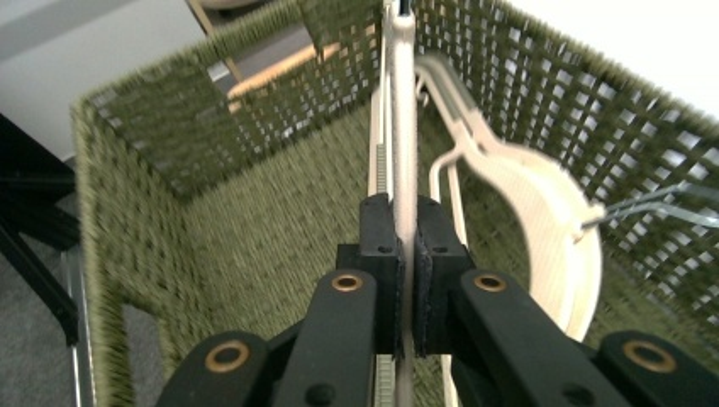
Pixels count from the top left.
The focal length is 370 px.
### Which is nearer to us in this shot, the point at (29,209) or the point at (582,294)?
The point at (582,294).

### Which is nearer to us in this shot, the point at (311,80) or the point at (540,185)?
The point at (540,185).

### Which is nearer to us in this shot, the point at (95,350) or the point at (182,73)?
The point at (95,350).

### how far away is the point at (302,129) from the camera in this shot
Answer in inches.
About 13.5 in.

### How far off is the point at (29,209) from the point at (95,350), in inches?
About 48.4 in.

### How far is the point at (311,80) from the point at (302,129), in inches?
About 1.9 in.

